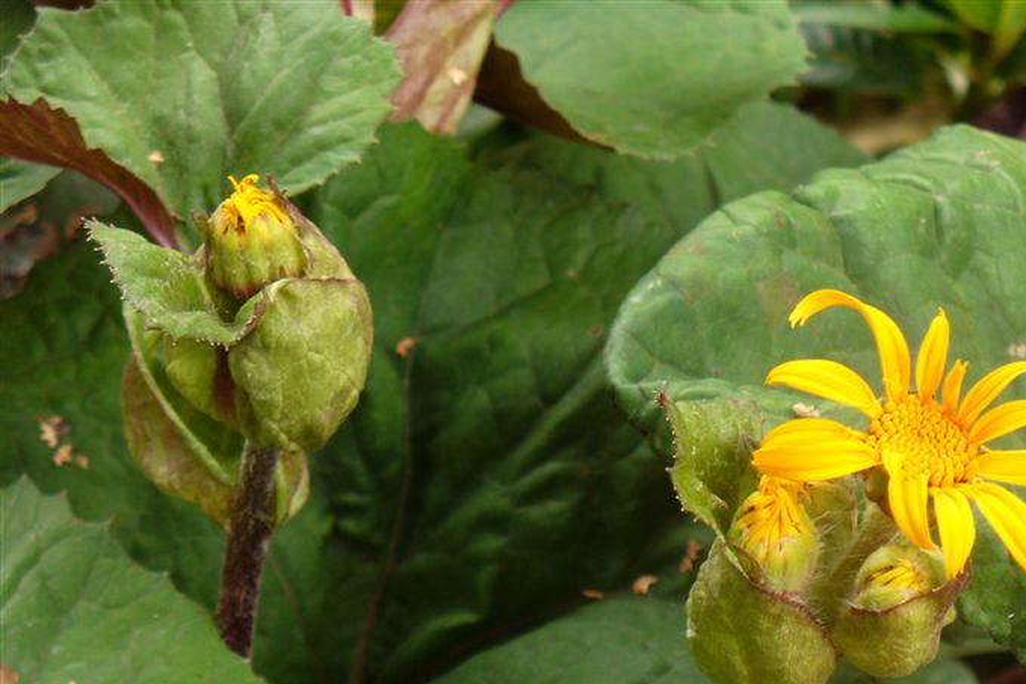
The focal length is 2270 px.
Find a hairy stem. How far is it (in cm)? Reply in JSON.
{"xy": [247, 547], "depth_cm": 48.4}
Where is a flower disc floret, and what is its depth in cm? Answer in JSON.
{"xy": [924, 441], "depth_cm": 41.5}
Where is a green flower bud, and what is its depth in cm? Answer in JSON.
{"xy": [278, 326], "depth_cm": 42.3}
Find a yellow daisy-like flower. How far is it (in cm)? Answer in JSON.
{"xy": [928, 441], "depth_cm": 41.6}
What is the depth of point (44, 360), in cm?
54.0
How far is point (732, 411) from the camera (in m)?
0.43
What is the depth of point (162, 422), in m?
0.47
